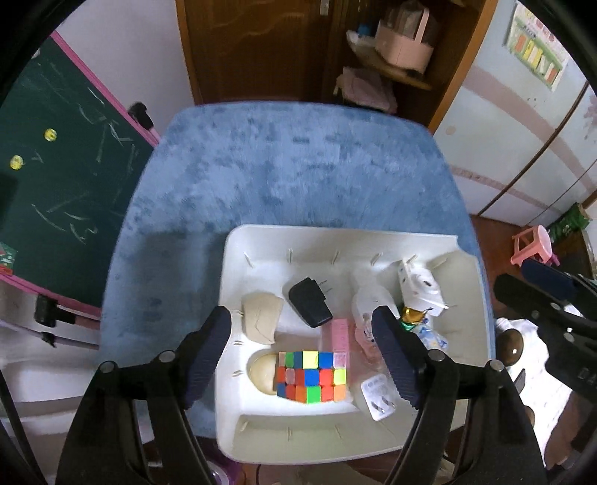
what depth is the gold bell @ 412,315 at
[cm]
24.8 cm

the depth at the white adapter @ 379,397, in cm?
19.4 cm

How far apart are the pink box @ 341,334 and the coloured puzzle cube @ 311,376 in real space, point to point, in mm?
74 mm

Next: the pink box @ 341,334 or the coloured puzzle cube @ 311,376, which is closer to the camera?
The coloured puzzle cube

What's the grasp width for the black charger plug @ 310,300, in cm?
3.9 cm

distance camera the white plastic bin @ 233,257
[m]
0.236 m

